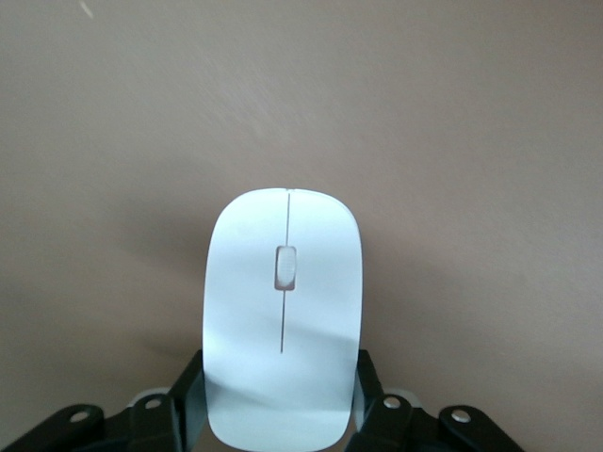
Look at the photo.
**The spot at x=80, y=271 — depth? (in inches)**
roughly 8.1 inches

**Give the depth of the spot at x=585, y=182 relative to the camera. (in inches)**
roughly 8.4 inches

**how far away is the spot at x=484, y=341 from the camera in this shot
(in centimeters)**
roughly 22.6 centimeters

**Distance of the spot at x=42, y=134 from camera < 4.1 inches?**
no

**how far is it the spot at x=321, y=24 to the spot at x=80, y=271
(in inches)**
roughly 7.5 inches

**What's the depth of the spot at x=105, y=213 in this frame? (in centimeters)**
roughly 20.2 centimeters

